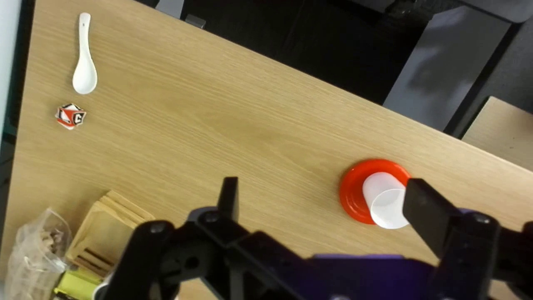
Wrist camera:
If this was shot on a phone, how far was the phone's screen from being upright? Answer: 72 degrees.
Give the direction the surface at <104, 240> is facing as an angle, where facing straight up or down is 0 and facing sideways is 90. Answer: 2 degrees.
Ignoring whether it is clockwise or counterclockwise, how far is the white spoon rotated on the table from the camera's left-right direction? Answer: 74 degrees.
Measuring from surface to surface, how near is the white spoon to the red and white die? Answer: 1.0 inches.
